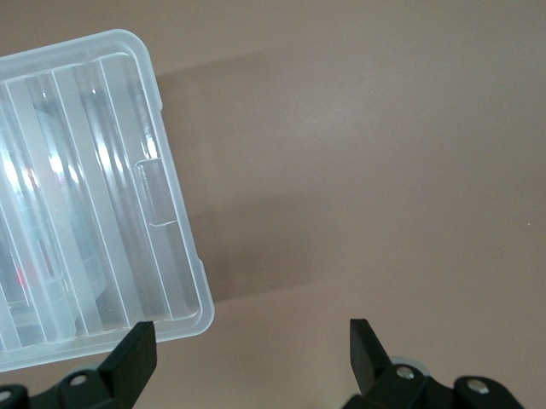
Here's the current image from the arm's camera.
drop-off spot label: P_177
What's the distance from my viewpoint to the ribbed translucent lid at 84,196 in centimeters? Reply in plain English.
About 55.2 centimetres.

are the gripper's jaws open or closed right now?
open, spread apart

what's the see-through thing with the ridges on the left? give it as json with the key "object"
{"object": "plastic container with a lid"}

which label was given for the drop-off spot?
the drop-off spot label is P_177.

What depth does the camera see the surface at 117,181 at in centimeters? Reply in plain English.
54.1 centimetres from the camera.

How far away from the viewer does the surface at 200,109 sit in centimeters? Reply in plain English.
It's roughly 57.1 centimetres from the lens.

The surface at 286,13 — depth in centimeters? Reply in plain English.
54.2 centimetres or so.

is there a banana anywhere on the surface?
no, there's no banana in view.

